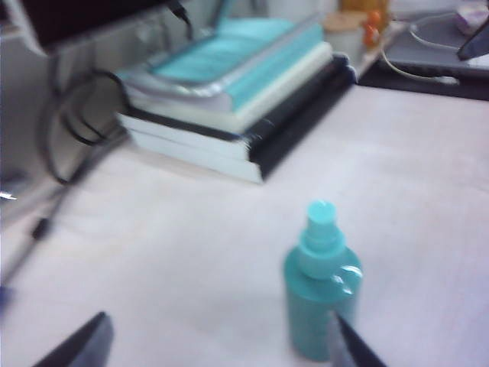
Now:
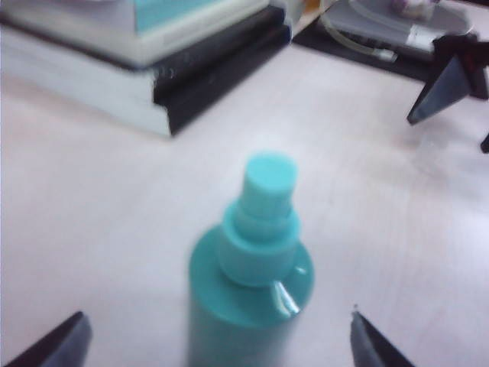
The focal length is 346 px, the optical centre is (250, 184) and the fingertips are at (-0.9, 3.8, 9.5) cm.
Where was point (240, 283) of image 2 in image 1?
[313, 277]
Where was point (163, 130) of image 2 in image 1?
[257, 179]
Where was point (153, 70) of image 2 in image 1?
[245, 139]
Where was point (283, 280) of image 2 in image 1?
[339, 274]
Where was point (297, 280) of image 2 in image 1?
[349, 273]
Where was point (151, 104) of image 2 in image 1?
[246, 161]
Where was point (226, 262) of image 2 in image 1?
[304, 266]
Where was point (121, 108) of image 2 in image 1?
[225, 166]
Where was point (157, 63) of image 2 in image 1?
[248, 131]
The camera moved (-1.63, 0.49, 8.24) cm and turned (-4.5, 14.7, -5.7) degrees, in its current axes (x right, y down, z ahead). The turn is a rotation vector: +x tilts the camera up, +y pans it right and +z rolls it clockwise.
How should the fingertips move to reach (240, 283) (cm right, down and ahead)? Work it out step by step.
In image 1: (313, 277)
Lens distortion: small
With the camera's turn undone = (313, 277) rotated by (4.5, -14.7, 5.7) degrees = (215, 249)
Shift in y = 249 − 283 = -34 px
Pixels from centre = 249 − 184 = 65 px
Depth = (focal length × move down − pixels from centre × move ahead) / shift = (346 × 0.49 − 65 × 8.24) / (-34) = (169.54 − 535.6) / (-34) = -366.06 / (-34) = 10.8 cm
Right of the camera = (x − centre x) × depth / focal length = (240 − 250) × 10.8 / 346 = -0.3 cm
Down from the camera = (y − centre y) × depth / focal length = (283 − 184) × 10.8 / 346 = 3.1 cm
Offset = (right, down, depth) − fingertips = (-0.3, 3.1, 10.8) − (-0.9, 3.8, 9.5) = (0.6, -0.7, 1.3) cm
Is that point where the fingertips would close? maybe
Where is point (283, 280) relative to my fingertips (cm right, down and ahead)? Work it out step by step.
In image 1: (339, 274)
Lens distortion: small
With the camera's turn undone = (339, 274) rotated by (4.5, -14.7, 5.7) degrees = (240, 247)
Shift in x = 240 − 283 = -43 px
Pixels from centre = 240 − 250 = -10 px
Depth = (focal length × move right − pixels from centre × move ahead) / shift = (346 × (-1.63) − (-10) × 8.24) / (-43) = (-563.98 − (-82.4)) / (-43) = -481.58 / (-43) = 11.2 cm
Right of the camera = (x − centre x) × depth / focal length = (283 − 250) × 11.2 / 346 = 1.1 cm
Down from the camera = (y − centre y) × depth / focal length = (280 − 184) × 11.2 / 346 = 3.1 cm
Offset = (right, down, depth) − fingertips = (1.1, 3.1, 11.2) − (-0.9, 3.8, 9.5) = (2.0, -0.7, 1.7) cm
Is that point where the fingertips would close? no
